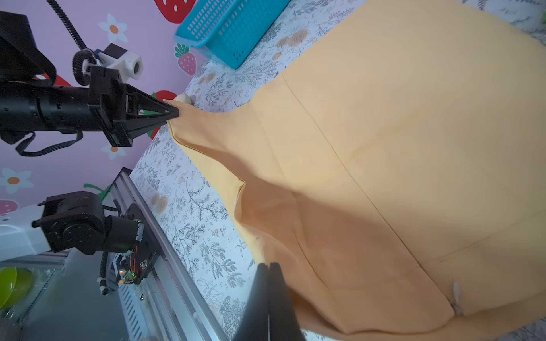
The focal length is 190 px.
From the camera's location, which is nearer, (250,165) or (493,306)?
(493,306)

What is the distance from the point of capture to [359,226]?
205mm

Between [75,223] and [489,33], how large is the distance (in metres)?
0.60

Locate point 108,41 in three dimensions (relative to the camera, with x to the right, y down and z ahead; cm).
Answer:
(-44.1, -32.0, 52.4)

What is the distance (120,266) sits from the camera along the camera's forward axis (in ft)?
1.23

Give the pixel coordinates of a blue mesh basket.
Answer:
(230, 26)

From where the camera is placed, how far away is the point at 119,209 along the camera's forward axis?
493 millimetres

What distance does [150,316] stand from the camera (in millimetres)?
308

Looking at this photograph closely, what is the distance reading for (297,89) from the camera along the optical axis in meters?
0.34

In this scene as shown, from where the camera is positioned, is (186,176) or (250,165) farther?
(186,176)

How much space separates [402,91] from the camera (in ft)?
0.78

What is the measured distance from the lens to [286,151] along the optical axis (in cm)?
29.5

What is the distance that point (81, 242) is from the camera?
0.31m

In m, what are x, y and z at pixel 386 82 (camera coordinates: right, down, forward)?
(0.155, -0.105, 0.255)

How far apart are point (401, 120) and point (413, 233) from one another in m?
0.12

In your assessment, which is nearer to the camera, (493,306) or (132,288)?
(493,306)

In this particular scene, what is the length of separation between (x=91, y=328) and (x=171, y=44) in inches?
28.11

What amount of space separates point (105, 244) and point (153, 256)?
8.7cm
